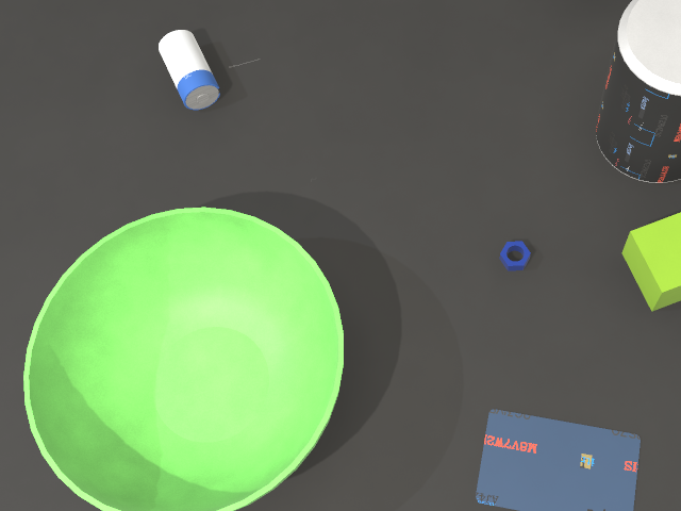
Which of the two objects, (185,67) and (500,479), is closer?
(500,479)

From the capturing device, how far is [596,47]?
0.625 metres

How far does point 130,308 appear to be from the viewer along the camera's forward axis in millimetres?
575

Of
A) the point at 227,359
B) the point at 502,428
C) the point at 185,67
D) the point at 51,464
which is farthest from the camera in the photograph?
the point at 185,67

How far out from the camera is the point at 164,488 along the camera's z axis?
0.530 m

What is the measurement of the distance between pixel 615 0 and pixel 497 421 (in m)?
0.303

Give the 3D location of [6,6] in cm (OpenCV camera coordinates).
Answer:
(-24.6, -18.3, 70.2)

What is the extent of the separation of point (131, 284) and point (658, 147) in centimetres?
32.2

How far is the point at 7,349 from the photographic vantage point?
59.8 centimetres

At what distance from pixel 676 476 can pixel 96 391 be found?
335mm

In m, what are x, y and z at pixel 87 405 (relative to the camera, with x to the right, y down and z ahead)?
(-0.147, 0.087, 0.552)

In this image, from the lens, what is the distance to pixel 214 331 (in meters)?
0.580

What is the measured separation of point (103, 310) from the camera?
22.32 inches

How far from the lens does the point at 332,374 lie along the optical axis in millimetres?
522

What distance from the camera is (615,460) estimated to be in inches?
20.57

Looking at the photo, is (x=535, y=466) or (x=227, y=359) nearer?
(x=535, y=466)

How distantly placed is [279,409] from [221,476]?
0.050m
